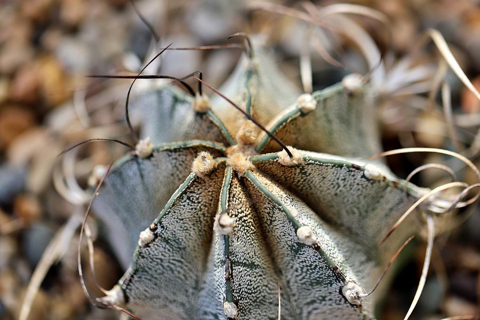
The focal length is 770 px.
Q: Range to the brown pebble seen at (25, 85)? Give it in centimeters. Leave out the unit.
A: 19.0
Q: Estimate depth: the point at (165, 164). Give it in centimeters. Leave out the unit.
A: 13.8
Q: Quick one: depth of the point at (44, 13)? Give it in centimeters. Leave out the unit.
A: 20.0
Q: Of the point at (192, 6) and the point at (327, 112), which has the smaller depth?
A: point at (327, 112)
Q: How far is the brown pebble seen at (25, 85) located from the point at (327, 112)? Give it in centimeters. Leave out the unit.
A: 8.4
